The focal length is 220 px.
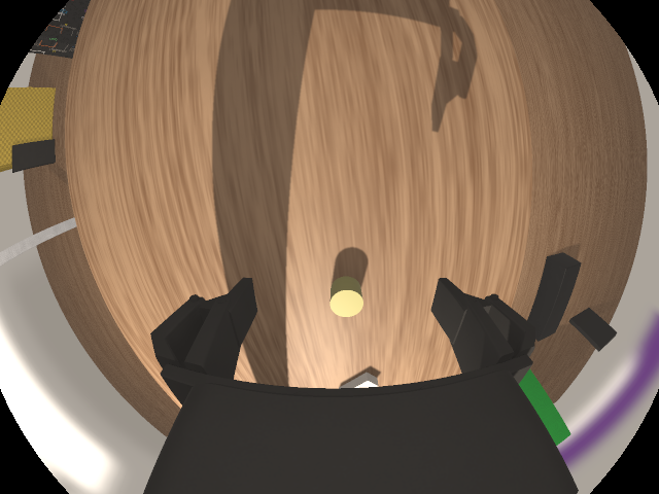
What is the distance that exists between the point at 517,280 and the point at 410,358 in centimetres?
17.4

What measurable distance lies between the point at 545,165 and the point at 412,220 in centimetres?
143.0

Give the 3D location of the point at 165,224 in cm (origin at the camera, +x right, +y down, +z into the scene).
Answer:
(-18.1, -2.4, 20.0)

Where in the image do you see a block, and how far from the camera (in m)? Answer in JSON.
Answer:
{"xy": [362, 382], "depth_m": 0.254}

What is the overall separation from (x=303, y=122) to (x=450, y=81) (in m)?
0.14

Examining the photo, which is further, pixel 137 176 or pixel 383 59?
pixel 137 176

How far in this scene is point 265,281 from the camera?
0.716 feet

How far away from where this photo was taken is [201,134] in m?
0.17

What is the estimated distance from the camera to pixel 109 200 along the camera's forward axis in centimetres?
18.9

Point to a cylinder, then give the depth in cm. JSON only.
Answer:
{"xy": [346, 296], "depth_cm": 19.2}

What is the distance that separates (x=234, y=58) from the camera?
0.460 feet

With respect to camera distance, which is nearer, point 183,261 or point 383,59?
point 383,59

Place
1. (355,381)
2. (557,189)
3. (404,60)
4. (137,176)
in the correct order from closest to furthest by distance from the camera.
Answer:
(404,60)
(137,176)
(355,381)
(557,189)

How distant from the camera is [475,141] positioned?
6.36 inches

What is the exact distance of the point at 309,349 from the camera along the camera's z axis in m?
0.25

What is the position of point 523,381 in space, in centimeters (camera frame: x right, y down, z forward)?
(117.6, 81.4, 80.6)

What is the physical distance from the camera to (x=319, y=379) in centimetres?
27.2

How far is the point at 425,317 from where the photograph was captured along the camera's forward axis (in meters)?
0.23

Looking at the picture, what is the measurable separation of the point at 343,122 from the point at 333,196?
0.208 ft
